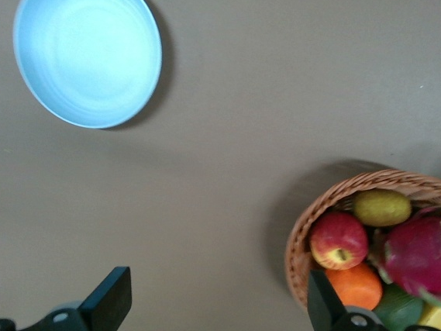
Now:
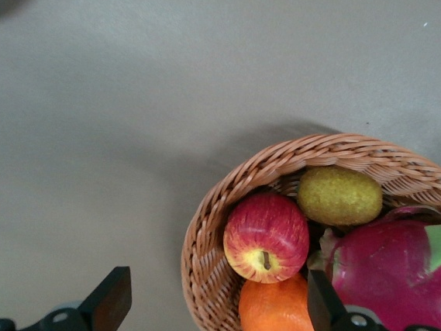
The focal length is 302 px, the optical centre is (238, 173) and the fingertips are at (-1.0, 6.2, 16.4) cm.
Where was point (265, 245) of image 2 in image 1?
[341, 245]
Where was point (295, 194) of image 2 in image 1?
[350, 208]
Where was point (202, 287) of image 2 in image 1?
[300, 277]
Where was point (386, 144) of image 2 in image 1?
[408, 173]
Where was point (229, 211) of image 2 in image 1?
[311, 227]
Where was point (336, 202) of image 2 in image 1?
[382, 213]
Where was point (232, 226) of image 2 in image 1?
[318, 237]
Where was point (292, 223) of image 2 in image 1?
[356, 230]
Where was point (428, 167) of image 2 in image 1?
[437, 183]
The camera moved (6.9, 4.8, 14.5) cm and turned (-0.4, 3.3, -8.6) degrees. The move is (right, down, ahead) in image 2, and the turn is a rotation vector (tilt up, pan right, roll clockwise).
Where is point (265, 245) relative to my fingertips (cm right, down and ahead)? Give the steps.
Same point in image 1: (341, 245)
Lens distortion: small
With the camera's turn undone = (341, 245) rotated by (0.4, -3.3, 8.6) degrees = (310, 255)
Shift in x = 310 - 265 = 45 px
Pixels from centre = 310 - 238 = 72 px
Depth = (focal length * move right - pixels from centre * move ahead) / shift = (302 * 6.9 - 72 * 14.5) / 45 = (2083.8 - 1044) / 45 = 1039.8 / 45 = 23.1 cm
Right of the camera = (x - centre x) * depth / focal length = (265 - 238) * 23.1 / 302 = 2.1 cm
Down from the camera = (y - centre y) * depth / focal length = (245 - 173) * 23.1 / 302 = 5.5 cm
From the fingertips = (right, down, depth) - fingertips = (2.1, 5.5, 23.1) - (-1.0, 6.2, 16.4) = (3.1, -0.7, 6.7) cm
Would the fingertips close on that exact spot? no
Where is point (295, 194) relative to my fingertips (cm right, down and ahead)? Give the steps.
Same point in image 1: (350, 208)
Lens distortion: small
With the camera's turn undone = (350, 208) rotated by (0.4, -3.3, 8.6) degrees = (324, 220)
Shift in x = 324 - 295 = 29 px
Pixels from centre = 324 - 238 = 86 px
Depth = (focal length * move right - pixels from centre * move ahead) / shift = (302 * 6.9 - 86 * 14.5) / 29 = (2083.8 - 1247) / 29 = 836.8 / 29 = 28.9 cm
Right of the camera = (x - centre x) * depth / focal length = (295 - 238) * 28.9 / 302 = 5.5 cm
Down from the camera = (y - centre y) * depth / focal length = (194 - 173) * 28.9 / 302 = 2.0 cm
From the fingertips = (right, down, depth) - fingertips = (5.5, 2.0, 28.9) - (-1.0, 6.2, 16.4) = (6.5, -4.2, 12.5) cm
Would the fingertips close on that exact spot? no
